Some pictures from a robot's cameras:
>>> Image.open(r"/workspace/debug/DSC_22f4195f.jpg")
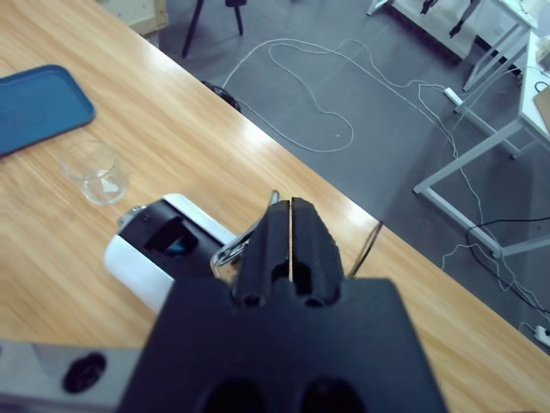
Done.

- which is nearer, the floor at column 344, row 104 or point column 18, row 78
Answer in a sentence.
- Out of the floor at column 344, row 104 and point column 18, row 78, closest to the camera is point column 18, row 78.
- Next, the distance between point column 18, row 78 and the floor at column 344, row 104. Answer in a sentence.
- The estimated distance from the floor at column 344, row 104 to point column 18, row 78 is 72.0 inches.
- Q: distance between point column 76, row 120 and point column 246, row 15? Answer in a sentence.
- Taking depth into account, point column 76, row 120 and point column 246, row 15 are 80.7 inches apart.
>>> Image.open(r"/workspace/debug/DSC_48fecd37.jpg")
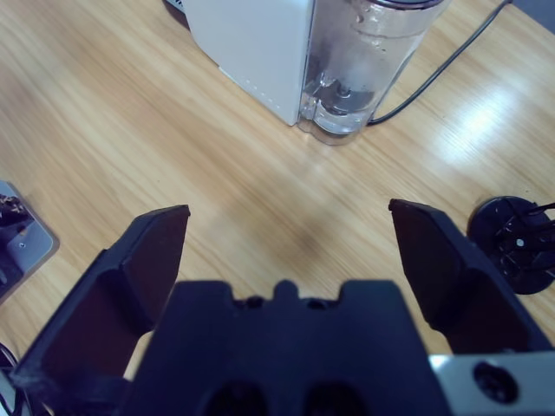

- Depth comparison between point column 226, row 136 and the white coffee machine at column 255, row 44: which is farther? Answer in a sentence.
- Measured from the camera, the farther of point column 226, row 136 and the white coffee machine at column 255, row 44 is point column 226, row 136.
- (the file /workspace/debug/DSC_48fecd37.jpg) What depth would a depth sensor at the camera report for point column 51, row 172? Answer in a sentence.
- The camera sees point column 51, row 172 at a depth of 11.2 inches.
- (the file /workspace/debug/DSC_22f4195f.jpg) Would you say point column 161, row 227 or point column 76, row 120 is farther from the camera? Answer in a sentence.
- For point column 161, row 227 versus point column 76, row 120, the deeper object is point column 76, row 120.
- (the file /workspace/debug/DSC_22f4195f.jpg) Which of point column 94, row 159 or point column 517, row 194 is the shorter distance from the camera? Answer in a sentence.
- From the camera's viewpoint, the closer of point column 94, row 159 and point column 517, row 194 is point column 94, row 159.
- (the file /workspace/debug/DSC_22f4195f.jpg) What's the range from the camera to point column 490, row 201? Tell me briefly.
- Point column 490, row 201 sits 76.7 inches from the camera.
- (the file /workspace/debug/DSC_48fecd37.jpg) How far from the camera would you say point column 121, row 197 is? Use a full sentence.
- The distance from the camera to point column 121, row 197 comes out to 11.1 inches.
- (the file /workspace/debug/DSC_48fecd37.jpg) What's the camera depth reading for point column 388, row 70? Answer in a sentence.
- As far as I can tell, point column 388, row 70 is 8.0 inches from the camera.
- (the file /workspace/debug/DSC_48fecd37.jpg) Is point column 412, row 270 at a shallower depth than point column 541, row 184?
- Yes
